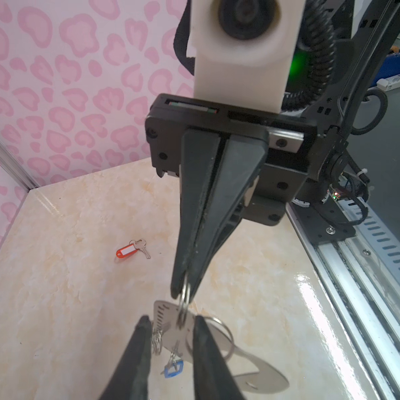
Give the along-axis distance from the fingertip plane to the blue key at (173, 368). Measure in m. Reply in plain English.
The fingertips would draw even with the blue key at (173, 368) after a forward move of 0.128 m.
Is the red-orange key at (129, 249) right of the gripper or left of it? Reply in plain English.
In the photo, the red-orange key at (129, 249) is found to the left of the gripper.
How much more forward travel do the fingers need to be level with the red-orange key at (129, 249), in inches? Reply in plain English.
In the pointing direction, the distance still to close between the jaws and the red-orange key at (129, 249) is 12.5 in.
